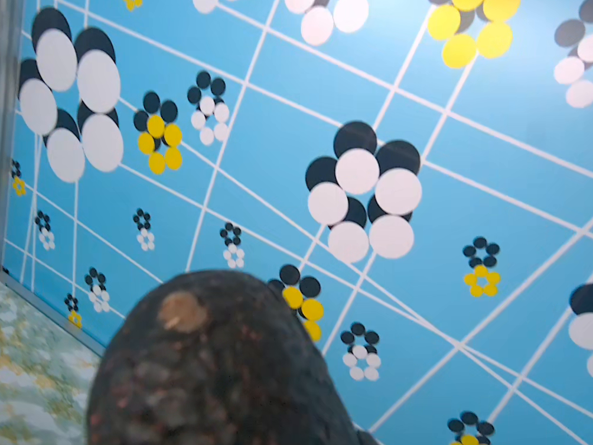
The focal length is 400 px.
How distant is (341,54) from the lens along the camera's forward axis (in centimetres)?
51.6

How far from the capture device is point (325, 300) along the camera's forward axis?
0.595m

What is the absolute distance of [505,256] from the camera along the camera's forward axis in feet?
1.687

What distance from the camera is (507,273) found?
518mm

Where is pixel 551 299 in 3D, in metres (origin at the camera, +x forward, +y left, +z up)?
(0.509, -0.289, -0.085)

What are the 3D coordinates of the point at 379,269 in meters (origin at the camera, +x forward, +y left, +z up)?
(0.561, -0.108, -0.060)

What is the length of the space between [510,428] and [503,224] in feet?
0.837

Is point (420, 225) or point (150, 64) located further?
point (150, 64)

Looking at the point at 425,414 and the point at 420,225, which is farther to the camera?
the point at 425,414

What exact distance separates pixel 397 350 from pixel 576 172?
287mm

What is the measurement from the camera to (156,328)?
0.226ft

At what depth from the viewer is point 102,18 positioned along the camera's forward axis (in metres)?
0.591

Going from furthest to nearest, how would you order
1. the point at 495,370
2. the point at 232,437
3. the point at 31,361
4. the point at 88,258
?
1. the point at 88,258
2. the point at 31,361
3. the point at 495,370
4. the point at 232,437

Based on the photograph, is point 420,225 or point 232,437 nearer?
point 232,437

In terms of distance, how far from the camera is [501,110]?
48.3 centimetres

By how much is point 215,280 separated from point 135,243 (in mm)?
657

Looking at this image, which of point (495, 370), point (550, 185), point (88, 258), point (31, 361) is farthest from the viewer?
point (88, 258)

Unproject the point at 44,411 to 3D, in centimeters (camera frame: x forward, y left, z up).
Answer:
(56.9, 40.0, -28.2)

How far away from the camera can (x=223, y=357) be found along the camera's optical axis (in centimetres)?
6.7

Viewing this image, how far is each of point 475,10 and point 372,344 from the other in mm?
406

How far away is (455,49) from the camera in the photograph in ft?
1.584

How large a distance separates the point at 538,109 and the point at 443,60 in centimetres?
10.9

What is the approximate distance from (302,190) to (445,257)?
0.199 meters
